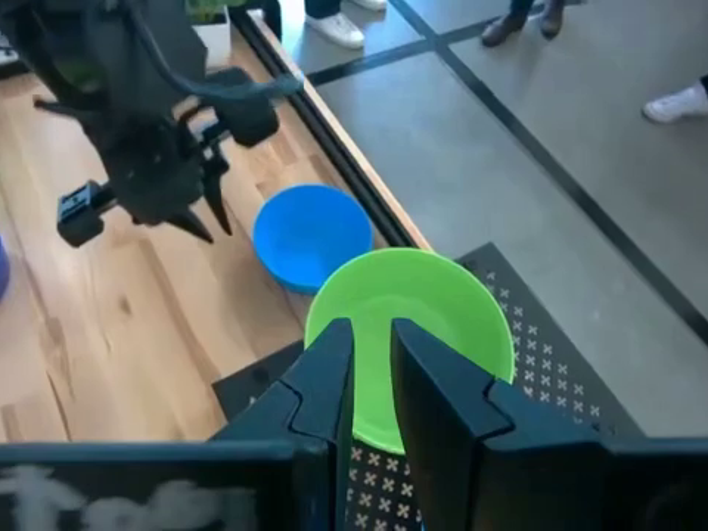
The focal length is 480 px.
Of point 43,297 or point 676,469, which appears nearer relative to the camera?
point 676,469

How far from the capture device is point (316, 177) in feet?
1.878

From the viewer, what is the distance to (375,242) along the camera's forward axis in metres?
0.539

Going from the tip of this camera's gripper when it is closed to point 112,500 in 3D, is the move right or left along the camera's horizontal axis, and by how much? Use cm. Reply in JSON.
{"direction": "left", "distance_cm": 2.4}

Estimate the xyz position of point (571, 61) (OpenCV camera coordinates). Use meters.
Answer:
(0.933, -0.878, 2.083)

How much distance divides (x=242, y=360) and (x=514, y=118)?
1.722 m

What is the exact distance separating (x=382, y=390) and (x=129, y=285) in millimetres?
309

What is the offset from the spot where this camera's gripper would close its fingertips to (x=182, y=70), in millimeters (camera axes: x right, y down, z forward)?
(-102, -127, 152)

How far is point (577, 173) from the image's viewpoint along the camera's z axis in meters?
1.776

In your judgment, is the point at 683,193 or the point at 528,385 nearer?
the point at 528,385

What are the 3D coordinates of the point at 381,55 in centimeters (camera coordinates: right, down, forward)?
(10.9, -86.1, 196.5)

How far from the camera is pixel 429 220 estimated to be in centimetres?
158.9

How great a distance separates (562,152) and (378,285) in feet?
5.716

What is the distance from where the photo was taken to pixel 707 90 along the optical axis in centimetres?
193.1

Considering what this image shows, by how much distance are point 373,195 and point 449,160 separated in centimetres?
124.9

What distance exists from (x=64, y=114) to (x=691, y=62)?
263.9cm

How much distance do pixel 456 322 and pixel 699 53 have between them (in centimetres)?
260.3

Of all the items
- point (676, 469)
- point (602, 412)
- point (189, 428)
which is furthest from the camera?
point (189, 428)

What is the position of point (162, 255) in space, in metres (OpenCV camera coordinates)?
(-0.202, -0.010, 0.499)

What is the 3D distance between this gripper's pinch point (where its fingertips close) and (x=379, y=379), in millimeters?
204

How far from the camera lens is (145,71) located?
0.814 feet

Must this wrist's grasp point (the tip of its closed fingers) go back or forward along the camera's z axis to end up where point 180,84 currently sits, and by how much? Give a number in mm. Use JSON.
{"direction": "forward", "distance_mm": 147}

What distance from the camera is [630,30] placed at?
2237mm

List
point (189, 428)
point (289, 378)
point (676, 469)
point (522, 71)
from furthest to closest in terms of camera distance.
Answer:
point (522, 71) > point (189, 428) > point (289, 378) > point (676, 469)

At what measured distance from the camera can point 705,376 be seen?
144.9 centimetres

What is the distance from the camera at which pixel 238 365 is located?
0.456 metres
